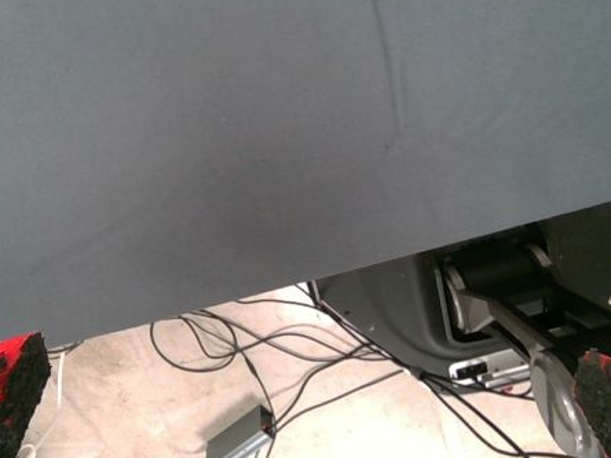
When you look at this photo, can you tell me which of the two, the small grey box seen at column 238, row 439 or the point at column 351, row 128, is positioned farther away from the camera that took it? the small grey box seen at column 238, row 439
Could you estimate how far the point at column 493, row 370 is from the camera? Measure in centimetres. roughly 113.4 centimetres
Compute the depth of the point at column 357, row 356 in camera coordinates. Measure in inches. roughly 62.0 inches
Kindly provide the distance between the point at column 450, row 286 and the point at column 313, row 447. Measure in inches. roughly 36.7 inches
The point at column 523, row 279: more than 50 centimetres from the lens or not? yes
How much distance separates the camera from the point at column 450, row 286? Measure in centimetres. roughly 103.1 centimetres
